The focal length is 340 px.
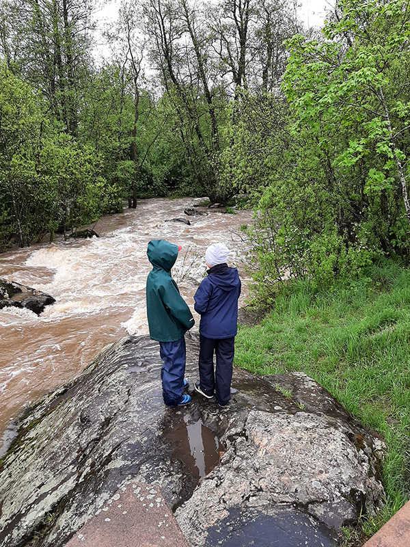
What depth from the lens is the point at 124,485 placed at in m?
2.53

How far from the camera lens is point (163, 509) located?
2.34 metres

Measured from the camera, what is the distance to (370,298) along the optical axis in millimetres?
5719

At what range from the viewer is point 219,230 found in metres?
16.6

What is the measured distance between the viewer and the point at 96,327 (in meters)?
7.54

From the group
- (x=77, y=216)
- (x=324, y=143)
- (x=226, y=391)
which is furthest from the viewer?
(x=77, y=216)

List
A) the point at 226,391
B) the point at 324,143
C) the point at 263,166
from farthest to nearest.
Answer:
the point at 263,166 > the point at 324,143 > the point at 226,391

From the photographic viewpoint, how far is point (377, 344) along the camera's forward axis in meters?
4.19

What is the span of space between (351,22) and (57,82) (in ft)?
61.2

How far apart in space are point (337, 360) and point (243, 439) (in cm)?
197

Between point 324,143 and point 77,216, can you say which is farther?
point 77,216

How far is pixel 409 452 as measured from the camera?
8.98ft

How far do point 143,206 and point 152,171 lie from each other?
167 inches

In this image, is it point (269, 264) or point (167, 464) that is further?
point (269, 264)

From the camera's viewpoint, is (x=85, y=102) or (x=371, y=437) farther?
(x=85, y=102)

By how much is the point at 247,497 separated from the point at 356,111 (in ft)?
19.0

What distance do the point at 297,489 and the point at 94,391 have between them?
2.50 metres

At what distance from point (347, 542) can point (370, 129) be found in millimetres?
4972

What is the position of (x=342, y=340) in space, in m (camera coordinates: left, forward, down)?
(-1.81, 4.48, 0.89)

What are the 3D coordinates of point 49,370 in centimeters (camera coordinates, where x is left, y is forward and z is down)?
(274, 597, 171)

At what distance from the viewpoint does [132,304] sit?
345 inches

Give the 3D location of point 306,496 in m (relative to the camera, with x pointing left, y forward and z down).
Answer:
(-0.69, 2.30, 1.51)

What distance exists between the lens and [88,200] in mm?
15508
